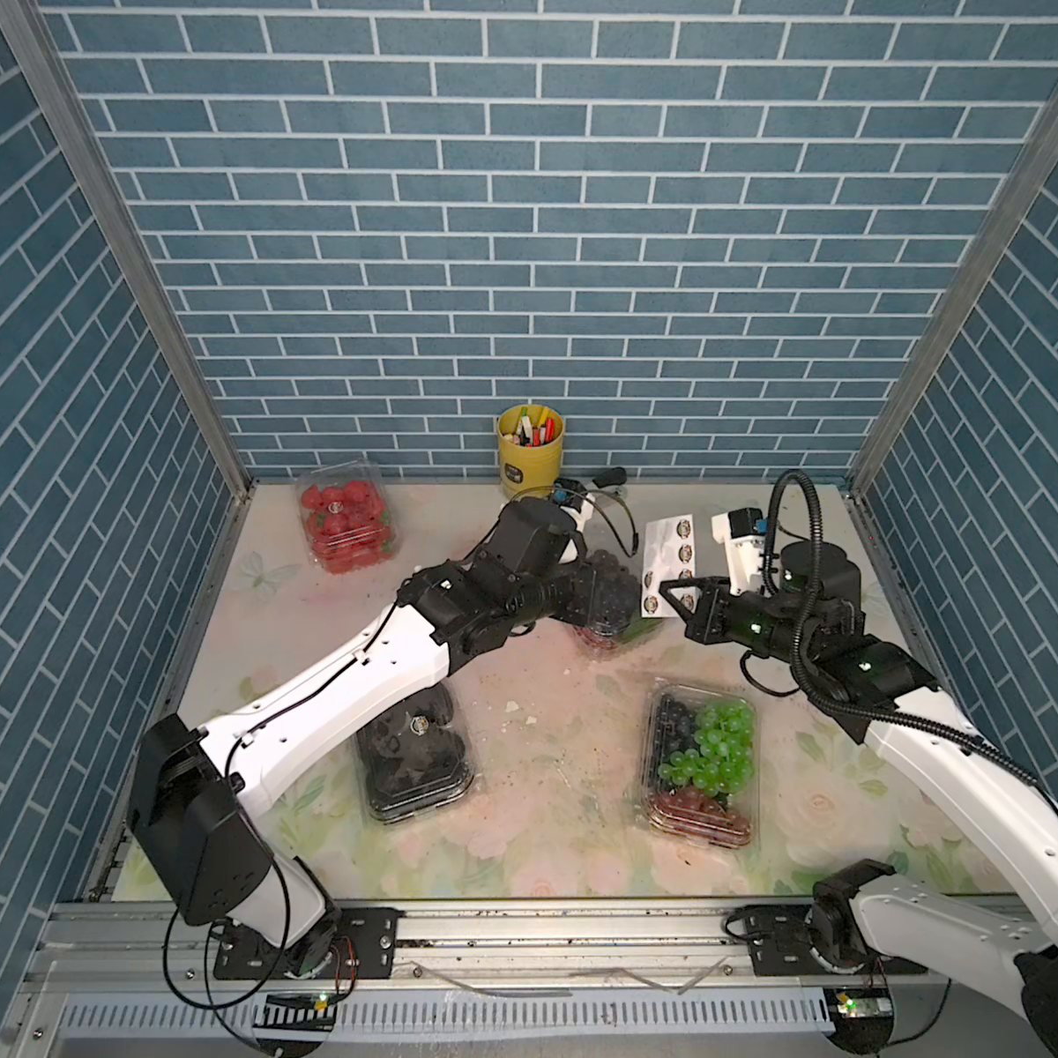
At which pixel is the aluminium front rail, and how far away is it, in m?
(672, 938), 0.768 m
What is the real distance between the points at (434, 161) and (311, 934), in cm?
90.3
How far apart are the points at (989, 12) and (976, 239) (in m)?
0.276
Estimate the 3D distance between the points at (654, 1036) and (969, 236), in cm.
110.4
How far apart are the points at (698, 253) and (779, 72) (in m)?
0.225
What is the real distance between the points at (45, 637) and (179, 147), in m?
0.629
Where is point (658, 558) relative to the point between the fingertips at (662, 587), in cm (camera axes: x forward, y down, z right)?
0.8, -3.4, -0.4
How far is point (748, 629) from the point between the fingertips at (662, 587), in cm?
13.5
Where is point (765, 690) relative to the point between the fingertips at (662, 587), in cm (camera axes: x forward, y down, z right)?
-12.1, 9.5, 7.8
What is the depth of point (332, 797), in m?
0.863
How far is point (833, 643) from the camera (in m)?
0.592
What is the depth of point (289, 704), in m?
0.459
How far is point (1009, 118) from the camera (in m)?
0.807
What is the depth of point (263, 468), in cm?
124.7
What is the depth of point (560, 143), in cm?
82.2
